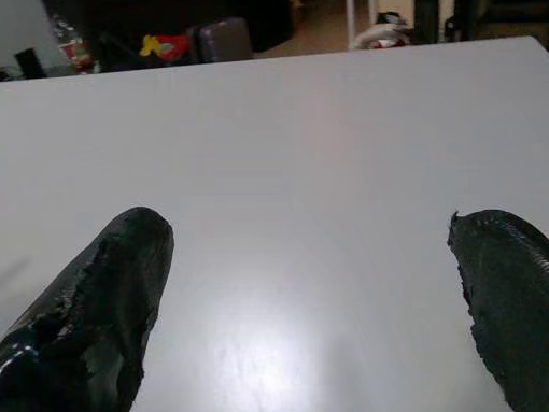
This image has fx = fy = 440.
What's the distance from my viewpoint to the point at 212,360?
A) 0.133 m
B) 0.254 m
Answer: B
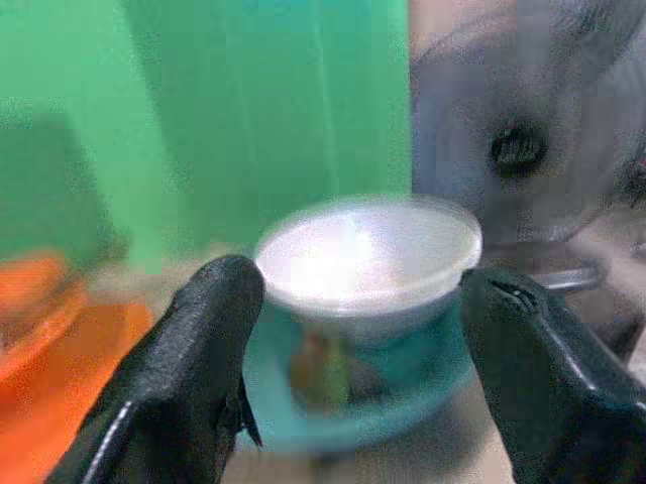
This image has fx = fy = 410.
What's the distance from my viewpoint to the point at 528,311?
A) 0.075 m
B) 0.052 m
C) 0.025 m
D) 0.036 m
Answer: A
